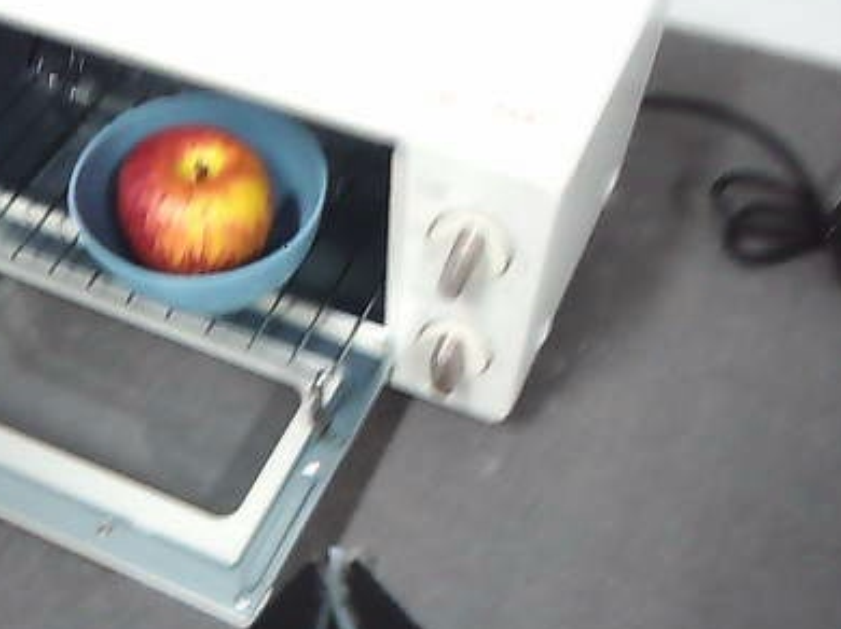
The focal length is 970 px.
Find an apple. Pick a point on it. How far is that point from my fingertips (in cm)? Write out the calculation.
Where the fingertips would meet: at (335, 584), depth: about 13.4 cm
Apple: at (195, 201), depth: about 43.5 cm
Forward = object depth - fingertip depth = 43.5 - 13.4 = 30.1 cm
Right of the fingertips: about -6.3 cm
Down from the fingertips: about -11.4 cm
Straight-line distance = sqrt(forward^2 + right^2 + down^2) = sqrt(30.1^2 + (-6.3)^2 + (-11.4)^2) = 32.8 cm
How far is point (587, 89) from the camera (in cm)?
38.9
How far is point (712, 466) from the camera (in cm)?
53.2
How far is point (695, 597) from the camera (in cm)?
49.1
